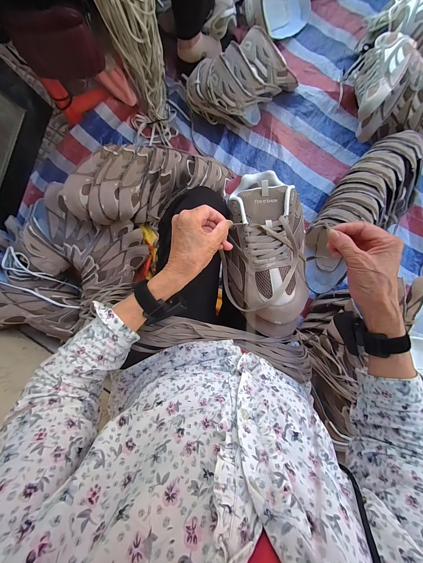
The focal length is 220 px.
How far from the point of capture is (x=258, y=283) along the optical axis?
1.175 feet

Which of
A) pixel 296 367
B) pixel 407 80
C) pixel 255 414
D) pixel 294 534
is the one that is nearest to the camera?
pixel 294 534

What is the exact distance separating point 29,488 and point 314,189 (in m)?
0.970

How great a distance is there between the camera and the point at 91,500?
171mm

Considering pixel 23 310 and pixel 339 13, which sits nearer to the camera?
pixel 23 310

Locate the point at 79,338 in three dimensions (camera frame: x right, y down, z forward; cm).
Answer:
(-17.1, 7.4, 28.1)

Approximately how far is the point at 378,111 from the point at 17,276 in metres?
1.231

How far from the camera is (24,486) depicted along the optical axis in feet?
0.562

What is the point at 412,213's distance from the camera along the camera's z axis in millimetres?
779

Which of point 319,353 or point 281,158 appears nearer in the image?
point 319,353

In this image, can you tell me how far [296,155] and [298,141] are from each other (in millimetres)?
51

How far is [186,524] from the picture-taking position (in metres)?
0.150

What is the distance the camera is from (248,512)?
0.161m

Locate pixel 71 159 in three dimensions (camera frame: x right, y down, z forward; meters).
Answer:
(-0.517, -0.452, 0.800)

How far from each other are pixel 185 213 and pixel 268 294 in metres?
0.175

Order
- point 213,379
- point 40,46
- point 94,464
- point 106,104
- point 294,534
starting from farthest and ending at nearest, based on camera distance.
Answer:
point 106,104
point 40,46
point 213,379
point 94,464
point 294,534

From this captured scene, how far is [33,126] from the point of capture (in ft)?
2.436

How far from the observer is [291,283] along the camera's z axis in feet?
1.135

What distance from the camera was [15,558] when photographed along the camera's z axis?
0.130 m

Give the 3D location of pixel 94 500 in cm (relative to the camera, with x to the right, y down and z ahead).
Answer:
(-9.3, 17.5, 17.2)

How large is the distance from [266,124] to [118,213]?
63.1 cm

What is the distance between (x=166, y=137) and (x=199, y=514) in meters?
0.981
